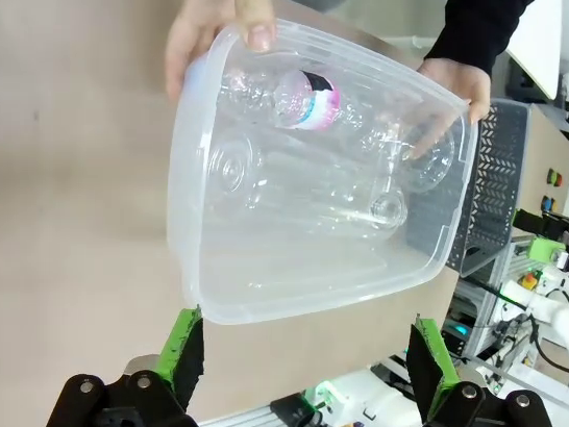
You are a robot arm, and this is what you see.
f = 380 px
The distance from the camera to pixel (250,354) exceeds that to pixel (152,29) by 19 centimeters.
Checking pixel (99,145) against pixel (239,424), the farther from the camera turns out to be pixel (239,424).
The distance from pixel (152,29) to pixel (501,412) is 40 centimeters.
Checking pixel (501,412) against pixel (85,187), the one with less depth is pixel (501,412).
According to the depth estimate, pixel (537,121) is 143 centimeters from the camera.
